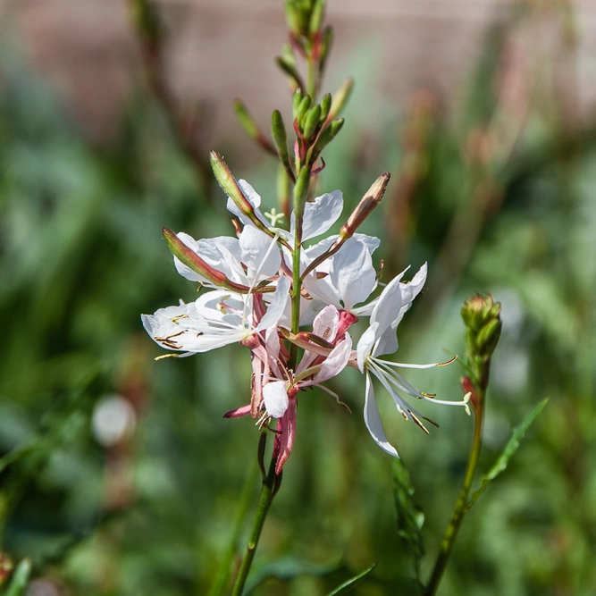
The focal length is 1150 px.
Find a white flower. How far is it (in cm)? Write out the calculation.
Position in the image: (388, 344)
Endpoints: (388, 451), (397, 276)
Span in the image = √((397 - 388)² + (451 - 276)²) = 175 px
Actual span ≈ 2.7 cm
Distance = focal length × actual span / span in the image = 1150 × 2.7 / 175 = 17.7 cm
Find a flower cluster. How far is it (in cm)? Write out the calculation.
Position in the image: (268, 308)
Endpoints: (163, 233), (464, 402)
Span in the image = √((464 - 163)² + (402 - 233)²) = 345 px
Actual span ≈ 5.4 cm
Distance = focal length × actual span / span in the image = 1150 × 5.4 / 345 = 18.0 cm
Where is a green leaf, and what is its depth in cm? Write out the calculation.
Position in the image: (507, 450)
Endpoints: (467, 508), (545, 398)
Span in the image = √((545 - 467)² + (508 - 398)²) = 135 px
Actual span ≈ 2.2 cm
Distance = focal length × actual span / span in the image = 1150 × 2.2 / 135 = 18.7 cm
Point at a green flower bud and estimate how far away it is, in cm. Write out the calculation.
Position in the image: (235, 190)
Endpoints: (209, 154), (269, 235)
Span in the image = √((269 - 209)² + (235 - 154)²) = 101 px
Actual span ≈ 1.6 cm
Distance = focal length × actual span / span in the image = 1150 × 1.6 / 101 = 18.2 cm
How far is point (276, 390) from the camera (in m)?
0.168
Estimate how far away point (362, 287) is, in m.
0.178
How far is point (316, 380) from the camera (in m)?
0.173
